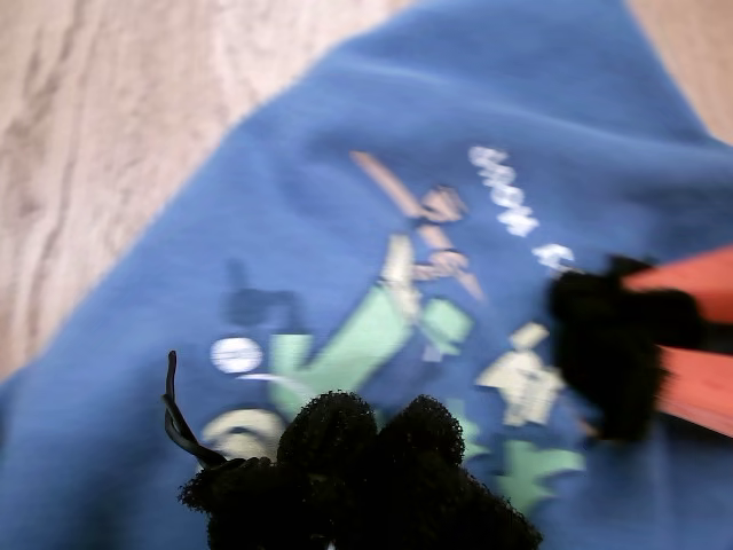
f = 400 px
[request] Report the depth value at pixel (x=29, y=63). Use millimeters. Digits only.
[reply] 136
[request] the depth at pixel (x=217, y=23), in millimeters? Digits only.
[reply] 155
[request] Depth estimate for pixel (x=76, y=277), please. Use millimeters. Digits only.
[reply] 131
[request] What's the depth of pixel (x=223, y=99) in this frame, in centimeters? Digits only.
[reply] 15.3
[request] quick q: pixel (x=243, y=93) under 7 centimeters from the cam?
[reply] no
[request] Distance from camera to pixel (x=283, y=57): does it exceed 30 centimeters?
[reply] no
